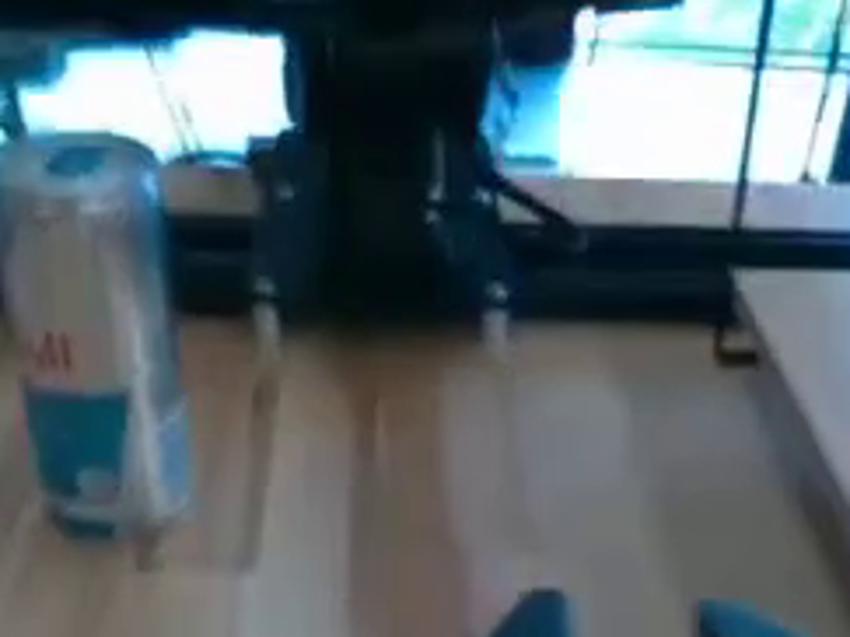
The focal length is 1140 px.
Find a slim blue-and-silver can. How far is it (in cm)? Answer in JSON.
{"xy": [68, 180], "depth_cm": 34.2}
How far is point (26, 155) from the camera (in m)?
0.349
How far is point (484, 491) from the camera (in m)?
0.453
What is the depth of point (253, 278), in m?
0.523
